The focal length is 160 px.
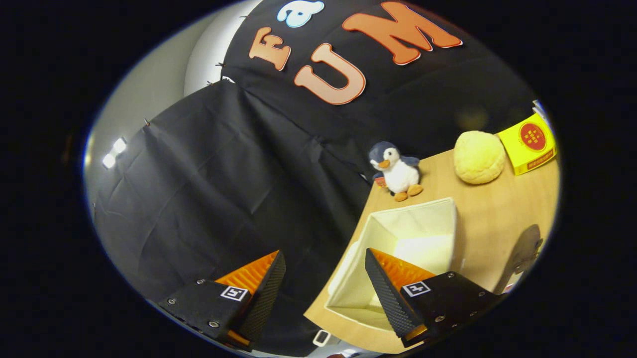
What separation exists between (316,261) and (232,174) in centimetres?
67.1

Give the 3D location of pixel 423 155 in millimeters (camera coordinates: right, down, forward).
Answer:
(466, -163, 656)

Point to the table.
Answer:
[497,223]

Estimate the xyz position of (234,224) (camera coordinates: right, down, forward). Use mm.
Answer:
(-417, 208, 665)

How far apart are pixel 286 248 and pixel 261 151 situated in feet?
1.937

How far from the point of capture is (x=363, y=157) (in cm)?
91.0

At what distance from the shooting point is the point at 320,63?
51.2 cm

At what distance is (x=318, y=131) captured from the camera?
0.905 m

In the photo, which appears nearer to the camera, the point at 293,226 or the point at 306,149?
the point at 293,226

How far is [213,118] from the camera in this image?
75.2 cm

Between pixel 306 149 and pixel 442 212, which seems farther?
pixel 306 149

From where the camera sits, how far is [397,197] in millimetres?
519

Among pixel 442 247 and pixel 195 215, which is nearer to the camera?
pixel 442 247

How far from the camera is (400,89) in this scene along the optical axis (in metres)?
0.459

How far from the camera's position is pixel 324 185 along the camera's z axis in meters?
0.930

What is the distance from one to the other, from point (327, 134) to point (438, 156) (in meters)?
0.612

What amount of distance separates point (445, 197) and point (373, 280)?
421 mm

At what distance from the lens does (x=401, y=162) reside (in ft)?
1.553
